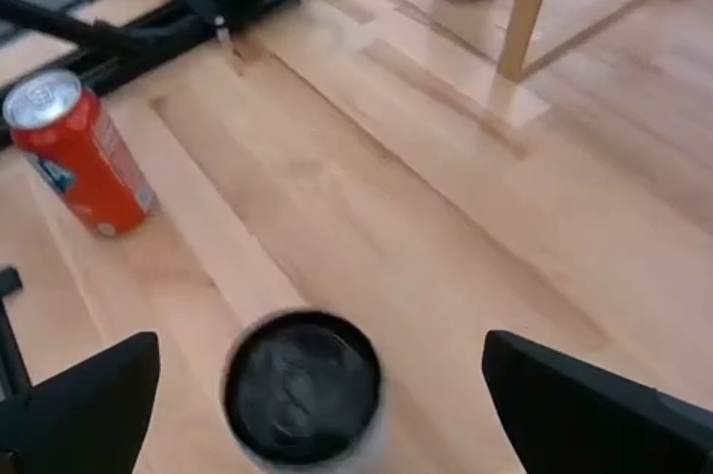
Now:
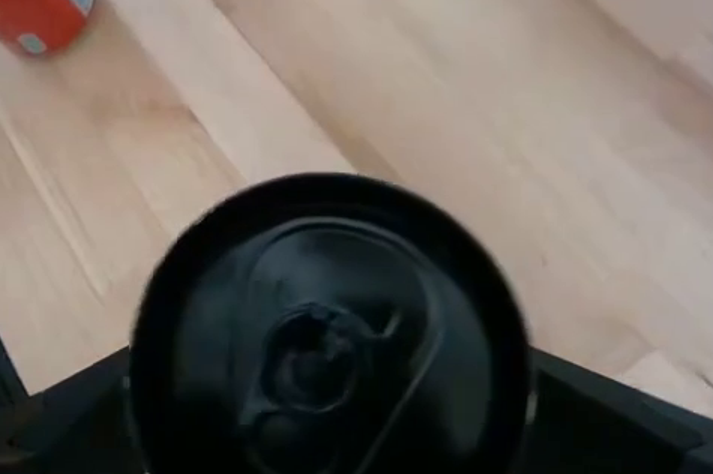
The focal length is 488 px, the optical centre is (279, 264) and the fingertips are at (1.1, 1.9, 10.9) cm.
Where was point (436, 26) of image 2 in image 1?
[377, 230]
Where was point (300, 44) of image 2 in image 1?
[290, 239]
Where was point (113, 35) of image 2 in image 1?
[162, 226]
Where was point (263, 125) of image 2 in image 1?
[260, 290]
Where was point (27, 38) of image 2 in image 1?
[105, 226]
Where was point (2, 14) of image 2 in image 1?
[93, 210]
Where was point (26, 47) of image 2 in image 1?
[101, 231]
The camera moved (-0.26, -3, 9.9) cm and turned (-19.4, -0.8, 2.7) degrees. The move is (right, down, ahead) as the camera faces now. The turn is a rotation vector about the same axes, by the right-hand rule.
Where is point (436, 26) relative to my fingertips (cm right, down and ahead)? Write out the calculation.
In image 1: (377, 230)
Lens distortion: small
Without the rotation = (377, 230) rotated by (19.4, 0.8, -2.7) degrees = (387, 47)
Disparity in x = 387 - 436 = -49 px
Pixels from centre = 387 - 279 = 108 px
Depth = (focal length × move right - pixels from centre × move ahead) / disparity = (488 × (-0.26) - 108 × 9.9) / (-49) = (-126.88 - 1069.2) / (-49) = -1196.08 / (-49) = 24.4 cm
Right of the camera ≈ 7.9 cm
Down from the camera ≈ -12.1 cm
From the fingertips = (right, down, depth) - fingertips = (7.9, -12.1, 24.4) - (1.1, 1.9, 10.9) = (6.8, -14.0, 13.5) cm
Between the fingers? no
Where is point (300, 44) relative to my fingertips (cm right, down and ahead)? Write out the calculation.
In image 1: (290, 239)
Lens distortion: small, but the shift is too small to rely on once the turn is undone
Depth ≈ 25.2 cm
Right of the camera = (x - centre x) × depth / focal length = (300 - 279) × 25.2 / 488 = 1.1 cm
Down from the camera = (y - centre y) × depth / focal length = (44 - 264) × 25.2 / 488 = -11.4 cm
From the fingertips = (right, down, depth) - fingertips = (1.1, -11.4, 25.2) - (1.1, 1.9, 10.9) = (0.0, -13.3, 14.3) cm
Between the fingers? no
